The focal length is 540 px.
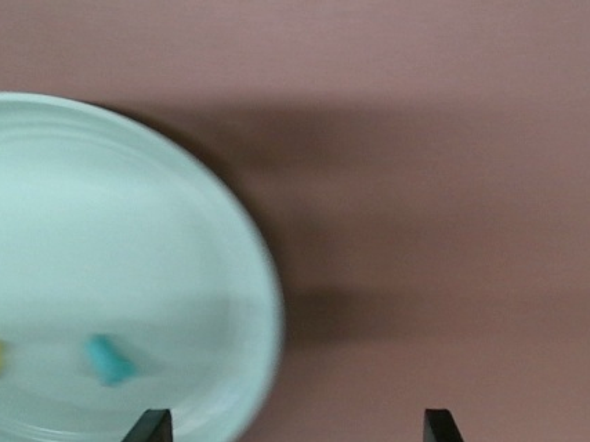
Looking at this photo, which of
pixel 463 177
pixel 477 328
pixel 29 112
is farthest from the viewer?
pixel 477 328

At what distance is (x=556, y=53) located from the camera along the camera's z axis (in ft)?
0.758

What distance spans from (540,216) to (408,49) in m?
0.105

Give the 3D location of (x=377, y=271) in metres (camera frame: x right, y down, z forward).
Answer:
(0.041, 0.025, 0.262)

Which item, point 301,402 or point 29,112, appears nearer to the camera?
point 29,112

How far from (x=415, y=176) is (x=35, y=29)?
6.80 inches

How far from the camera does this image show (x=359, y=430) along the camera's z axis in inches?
11.52

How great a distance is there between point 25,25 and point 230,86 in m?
0.085

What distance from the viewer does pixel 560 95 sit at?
23.7cm

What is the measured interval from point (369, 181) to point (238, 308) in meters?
0.086

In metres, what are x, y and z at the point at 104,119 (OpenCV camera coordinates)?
(-0.074, -0.040, 0.215)

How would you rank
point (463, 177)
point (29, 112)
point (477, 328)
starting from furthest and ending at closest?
1. point (477, 328)
2. point (463, 177)
3. point (29, 112)

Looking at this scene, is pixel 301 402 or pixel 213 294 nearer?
pixel 213 294

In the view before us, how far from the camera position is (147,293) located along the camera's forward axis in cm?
25.9

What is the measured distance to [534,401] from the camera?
290 mm

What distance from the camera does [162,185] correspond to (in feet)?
0.791

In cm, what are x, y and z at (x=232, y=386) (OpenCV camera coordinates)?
(-3.0, 8.0, 26.1)

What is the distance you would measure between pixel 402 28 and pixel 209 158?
0.333 ft

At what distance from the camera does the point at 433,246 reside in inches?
10.20

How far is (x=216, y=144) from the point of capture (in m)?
0.241

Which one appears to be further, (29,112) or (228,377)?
(228,377)

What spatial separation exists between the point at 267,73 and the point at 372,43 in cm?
4.7

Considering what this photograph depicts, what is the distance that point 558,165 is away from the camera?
0.811ft
